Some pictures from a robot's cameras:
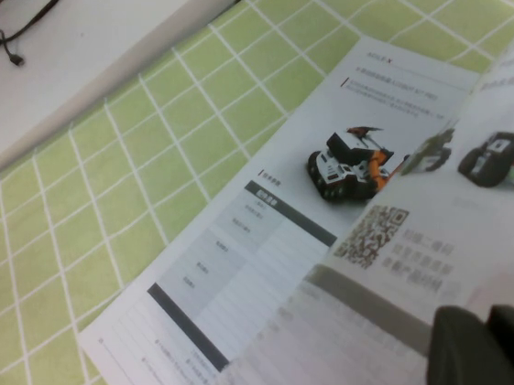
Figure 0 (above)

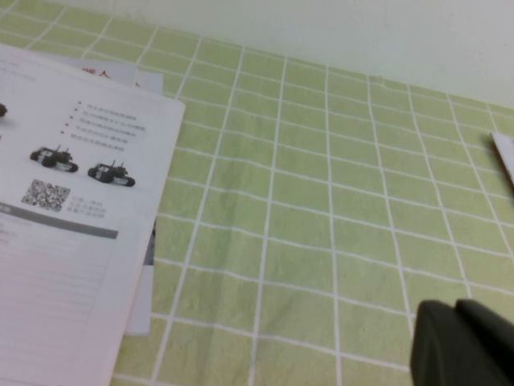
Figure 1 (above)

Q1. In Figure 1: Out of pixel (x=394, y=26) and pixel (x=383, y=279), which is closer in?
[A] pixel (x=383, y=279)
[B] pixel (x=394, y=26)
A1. A

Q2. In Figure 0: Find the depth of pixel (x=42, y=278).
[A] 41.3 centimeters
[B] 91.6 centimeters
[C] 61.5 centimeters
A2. A

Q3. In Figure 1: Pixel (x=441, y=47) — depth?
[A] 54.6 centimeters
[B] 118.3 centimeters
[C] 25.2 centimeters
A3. A

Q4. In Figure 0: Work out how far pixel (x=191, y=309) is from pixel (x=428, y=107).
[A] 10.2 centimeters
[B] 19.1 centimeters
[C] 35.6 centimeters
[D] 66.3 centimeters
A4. B

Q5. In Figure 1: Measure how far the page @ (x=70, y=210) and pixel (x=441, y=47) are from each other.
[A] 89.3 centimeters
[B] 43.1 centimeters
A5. B

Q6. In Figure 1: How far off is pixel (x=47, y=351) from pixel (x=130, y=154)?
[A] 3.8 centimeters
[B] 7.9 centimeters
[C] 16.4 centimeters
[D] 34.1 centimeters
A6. C

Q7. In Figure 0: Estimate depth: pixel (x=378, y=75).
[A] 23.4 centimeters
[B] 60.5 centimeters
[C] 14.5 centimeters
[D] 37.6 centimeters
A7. D

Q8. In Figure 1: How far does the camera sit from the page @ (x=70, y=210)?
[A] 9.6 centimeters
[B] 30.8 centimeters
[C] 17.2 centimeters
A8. B

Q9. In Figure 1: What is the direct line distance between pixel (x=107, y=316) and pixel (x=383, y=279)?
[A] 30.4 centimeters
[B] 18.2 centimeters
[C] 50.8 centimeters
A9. B

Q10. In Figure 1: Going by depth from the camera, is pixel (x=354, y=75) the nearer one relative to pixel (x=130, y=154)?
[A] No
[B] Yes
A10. A

